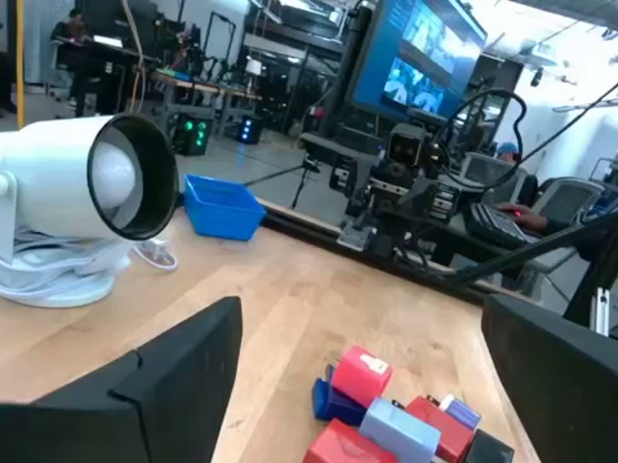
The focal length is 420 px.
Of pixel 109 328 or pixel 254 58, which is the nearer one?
pixel 109 328

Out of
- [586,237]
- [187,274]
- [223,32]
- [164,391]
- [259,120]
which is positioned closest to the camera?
[164,391]

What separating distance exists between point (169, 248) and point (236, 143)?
454.5cm

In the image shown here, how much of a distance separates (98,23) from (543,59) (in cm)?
410.0

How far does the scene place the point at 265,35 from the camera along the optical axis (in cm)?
451.6

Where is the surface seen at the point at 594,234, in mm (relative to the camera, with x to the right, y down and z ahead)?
(464, 4, 661)

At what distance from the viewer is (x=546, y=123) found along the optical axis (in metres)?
4.205

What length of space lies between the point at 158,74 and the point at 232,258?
3.700 m

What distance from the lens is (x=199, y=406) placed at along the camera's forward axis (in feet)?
0.262

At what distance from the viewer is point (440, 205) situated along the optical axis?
1.882ft

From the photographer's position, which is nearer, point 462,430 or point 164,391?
point 164,391

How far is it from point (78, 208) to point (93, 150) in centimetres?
4.7

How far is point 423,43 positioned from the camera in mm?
1236

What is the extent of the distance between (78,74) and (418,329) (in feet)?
12.746

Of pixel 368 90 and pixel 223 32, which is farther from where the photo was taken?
pixel 223 32

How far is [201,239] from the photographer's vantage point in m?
0.638

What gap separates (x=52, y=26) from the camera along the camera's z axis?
3415mm

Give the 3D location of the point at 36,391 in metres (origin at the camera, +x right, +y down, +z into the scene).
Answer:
(-0.188, 0.110, 0.290)

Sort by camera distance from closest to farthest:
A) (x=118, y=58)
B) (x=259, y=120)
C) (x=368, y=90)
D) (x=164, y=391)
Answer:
(x=164, y=391), (x=368, y=90), (x=118, y=58), (x=259, y=120)

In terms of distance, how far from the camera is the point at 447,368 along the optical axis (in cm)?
49.0

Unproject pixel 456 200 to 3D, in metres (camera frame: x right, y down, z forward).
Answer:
(0.204, -0.043, 0.574)

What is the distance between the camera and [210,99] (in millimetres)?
4496

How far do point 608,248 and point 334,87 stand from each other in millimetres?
809
